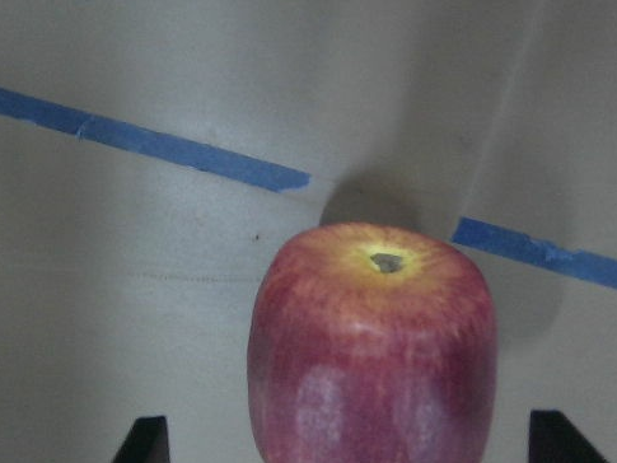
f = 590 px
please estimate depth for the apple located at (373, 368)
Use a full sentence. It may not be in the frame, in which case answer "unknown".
The apple located at (373, 368) is at a depth of 14.3 cm.

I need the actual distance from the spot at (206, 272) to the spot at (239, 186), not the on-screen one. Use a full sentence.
Between the spot at (206, 272) and the spot at (239, 186), the distance is 3.9 cm.

